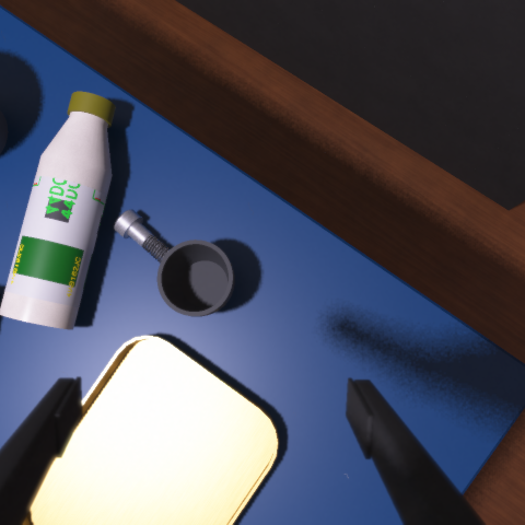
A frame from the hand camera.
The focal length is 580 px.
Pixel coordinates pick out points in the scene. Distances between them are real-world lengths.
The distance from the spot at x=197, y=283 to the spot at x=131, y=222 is 6.0 centimetres.
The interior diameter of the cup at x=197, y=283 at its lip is 4.1 centimetres.
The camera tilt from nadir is 9 degrees.
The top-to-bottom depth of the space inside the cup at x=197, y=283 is 3.6 centimetres.
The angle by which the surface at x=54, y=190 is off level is 1 degree.
